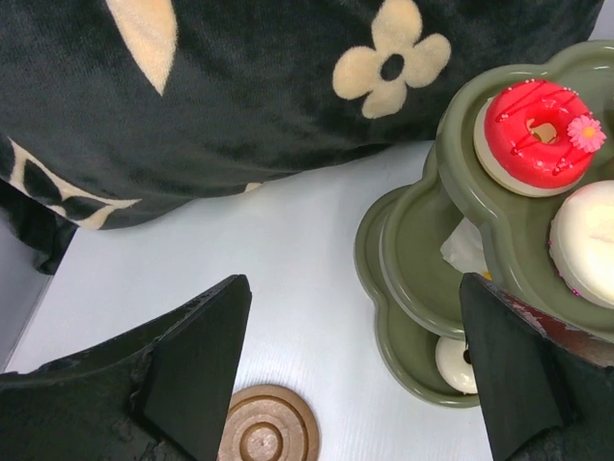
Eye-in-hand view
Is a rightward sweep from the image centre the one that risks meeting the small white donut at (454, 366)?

yes

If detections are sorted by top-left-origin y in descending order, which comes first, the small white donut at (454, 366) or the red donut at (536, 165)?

the small white donut

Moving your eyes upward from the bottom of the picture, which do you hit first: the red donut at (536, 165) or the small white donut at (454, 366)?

the small white donut

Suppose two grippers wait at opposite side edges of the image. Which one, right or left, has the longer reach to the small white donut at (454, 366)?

left

